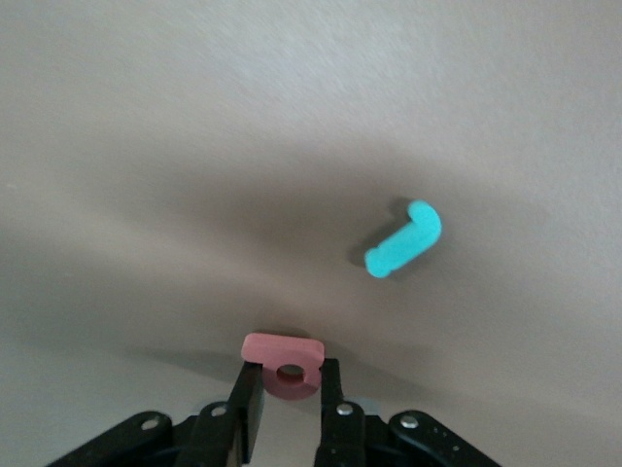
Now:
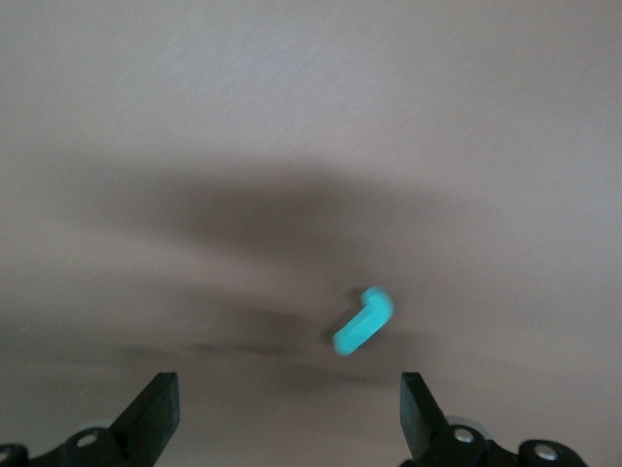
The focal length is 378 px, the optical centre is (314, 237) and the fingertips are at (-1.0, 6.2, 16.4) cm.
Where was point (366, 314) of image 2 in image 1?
[410, 229]
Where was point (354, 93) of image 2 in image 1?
out of view
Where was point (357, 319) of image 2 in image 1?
[397, 234]
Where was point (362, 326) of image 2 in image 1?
[402, 243]
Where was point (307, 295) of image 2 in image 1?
[340, 195]
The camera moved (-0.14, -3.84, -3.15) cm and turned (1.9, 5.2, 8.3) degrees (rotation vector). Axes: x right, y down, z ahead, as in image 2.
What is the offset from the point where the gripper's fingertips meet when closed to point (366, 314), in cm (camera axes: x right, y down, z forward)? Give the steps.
Match in image 1: (410, 229)
Lens distortion: small
Corrected for the turn = (410, 229) rotated by (-1.9, -5.2, -8.3) degrees = (373, 230)
Disparity in y = 230 - 314 = -84 px
Pixels from centre = 230 - 237 = -7 px
Depth = (focal length * move down - pixels from centre * move ahead) / disparity = (378 * (-3.84) - (-7) * (-3.15)) / (-84) = (-1451.52 - 22.05) / (-84) = -1473.57 / (-84) = 17.5 cm
Right of the camera = (x - centre x) * depth / focal length = (366 - 314) * 17.5 / 378 = 2.4 cm
Down from the camera = (y - centre y) * depth / focal length = (314 - 237) * 17.5 / 378 = 3.6 cm
From the fingertips = (right, down, depth) - fingertips = (2.4, 3.6, 17.5) - (-1.0, 6.2, 16.4) = (3.4, -2.6, 1.1) cm
Between the fingers? no
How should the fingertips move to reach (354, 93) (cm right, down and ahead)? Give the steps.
Match in image 1: out of view, so can't triangulate
Depth by eye ~ 15.7 cm
Right of the camera = (x - centre x) * depth / focal length = (354 - 314) * 15.7 / 378 = 1.7 cm
Down from the camera = (y - centre y) * depth / focal length = (93 - 237) * 15.7 / 378 = -6.0 cm
From the fingertips = (right, down, depth) - fingertips = (1.7, -6.0, 15.7) - (-1.0, 6.2, 16.4) = (2.7, -12.2, -0.7) cm
Between the fingers? no
